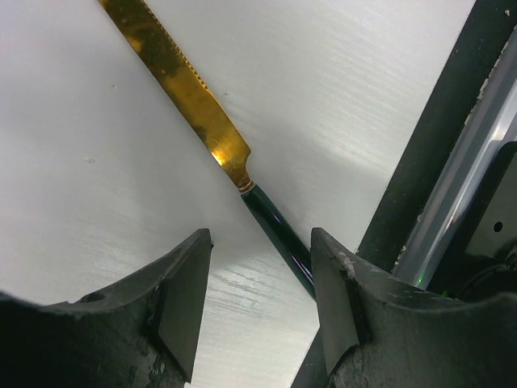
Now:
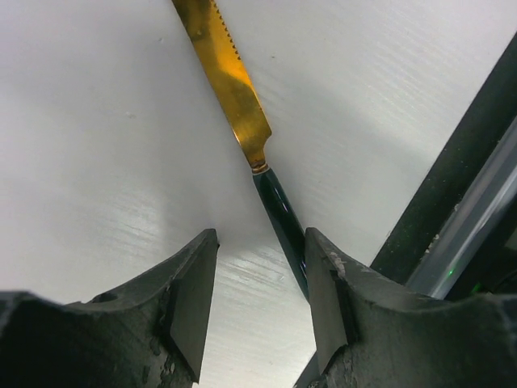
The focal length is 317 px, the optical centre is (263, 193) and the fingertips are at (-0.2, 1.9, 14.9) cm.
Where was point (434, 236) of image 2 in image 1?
[401, 248]
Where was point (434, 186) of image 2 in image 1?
[395, 200]
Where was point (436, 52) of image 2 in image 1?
[379, 77]
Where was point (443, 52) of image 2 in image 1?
[385, 77]
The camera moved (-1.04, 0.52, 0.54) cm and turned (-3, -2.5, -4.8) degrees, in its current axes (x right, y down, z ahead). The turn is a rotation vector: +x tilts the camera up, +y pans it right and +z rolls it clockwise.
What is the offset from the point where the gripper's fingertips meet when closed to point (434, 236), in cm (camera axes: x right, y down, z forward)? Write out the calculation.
Same point in image 1: (401, 248)
Lens distortion: small
With the camera's turn undone = (401, 248) rotated by (3, 2.5, 4.8) degrees = (412, 244)
Disparity in x = 412 - 434 = -22 px
Pixels from centre = 412 - 263 = 149 px
Depth = (focal length × move right - pixels from centre × move ahead) / disparity = (317 × (-1.04) - 149 × 0.54) / (-22) = (-329.68 - 80.46) / (-22) = -410.14 / (-22) = 18.6 cm
Right of the camera = (x - centre x) × depth / focal length = (434 - 263) × 18.6 / 317 = 10.0 cm
Down from the camera = (y - centre y) × depth / focal length = (236 - 193) × 18.6 / 317 = 2.5 cm
From the fingertips = (right, down, depth) - fingertips = (10.0, 2.5, 18.6) - (-0.2, 1.9, 14.9) = (10.2, 0.6, 3.7) cm
Is that point where the fingertips would close? no
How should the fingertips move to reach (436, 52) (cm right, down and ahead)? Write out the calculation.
Same point in image 1: (379, 77)
Lens distortion: small
With the camera's turn undone = (379, 77) rotated by (3, 2.5, 4.8) degrees = (408, 67)
Disparity in x = 408 - 436 = -28 px
Pixels from centre = 408 - 263 = 145 px
Depth = (focal length × move right - pixels from centre × move ahead) / disparity = (317 × (-1.04) - 145 × 0.54) / (-28) = (-329.68 - 78.3) / (-28) = -407.98 / (-28) = 14.6 cm
Right of the camera ≈ 8.1 cm
Down from the camera ≈ -6.6 cm
From the fingertips = (right, down, depth) - fingertips = (8.1, -6.6, 14.6) - (-0.2, 1.9, 14.9) = (8.3, -8.5, -0.3) cm
Is that point where the fingertips would close? no
